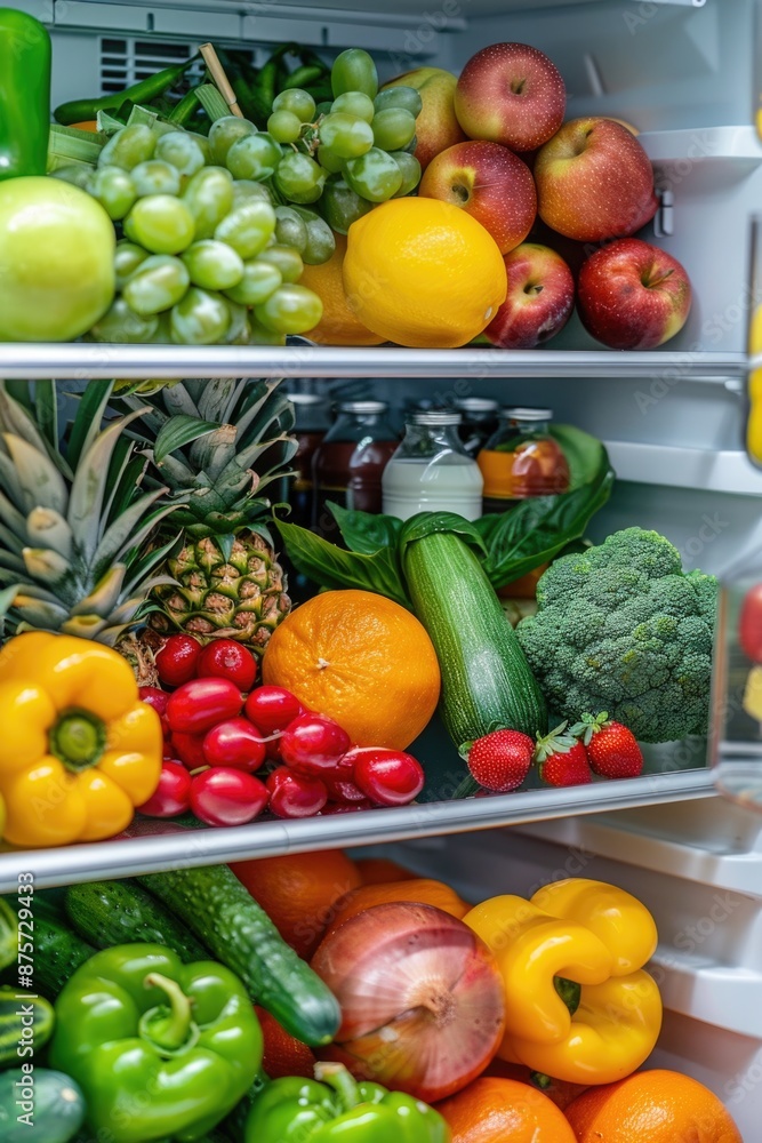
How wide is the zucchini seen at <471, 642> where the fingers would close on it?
Roughly 4.6 cm.
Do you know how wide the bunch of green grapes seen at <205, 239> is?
Roughly 13.2 cm.
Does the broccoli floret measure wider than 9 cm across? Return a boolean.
True
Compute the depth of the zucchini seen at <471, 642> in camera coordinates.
Roughly 107.9 cm.
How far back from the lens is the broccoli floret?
Roughly 105.5 cm.
